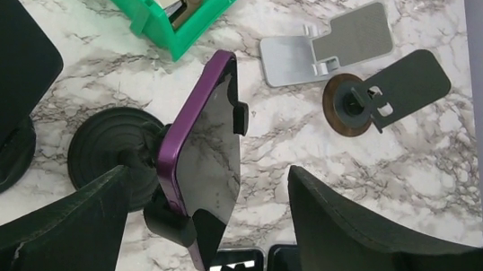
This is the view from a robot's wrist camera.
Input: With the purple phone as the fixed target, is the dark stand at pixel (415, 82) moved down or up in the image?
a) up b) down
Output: b)
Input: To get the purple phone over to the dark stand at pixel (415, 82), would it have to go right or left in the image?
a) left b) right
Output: b)
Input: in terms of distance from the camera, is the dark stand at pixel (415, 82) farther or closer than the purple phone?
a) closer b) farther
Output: b)
